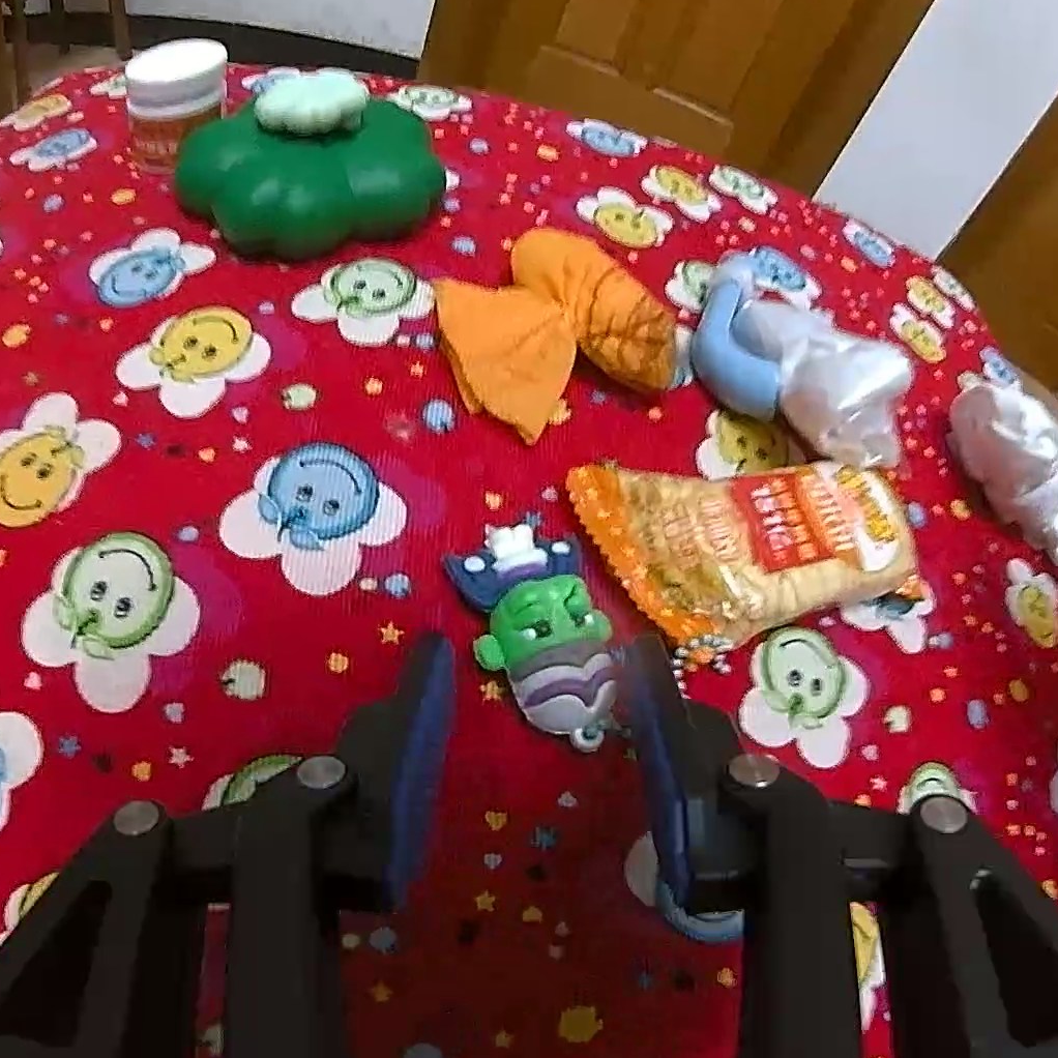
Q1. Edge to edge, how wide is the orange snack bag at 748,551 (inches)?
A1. Around 1.5 inches, I'd say.

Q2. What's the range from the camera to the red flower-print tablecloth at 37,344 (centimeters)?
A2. Close to 13.3 centimeters.

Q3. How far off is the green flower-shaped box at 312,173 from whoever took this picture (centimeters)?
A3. About 16.9 centimeters from the camera.

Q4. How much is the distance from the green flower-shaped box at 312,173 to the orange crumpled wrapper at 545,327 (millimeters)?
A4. I'd say 90 millimeters.

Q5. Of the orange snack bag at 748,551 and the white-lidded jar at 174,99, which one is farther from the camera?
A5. The white-lidded jar is the farther one.

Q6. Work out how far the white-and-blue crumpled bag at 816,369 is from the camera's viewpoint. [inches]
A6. It's roughly 6.2 inches from the lens.

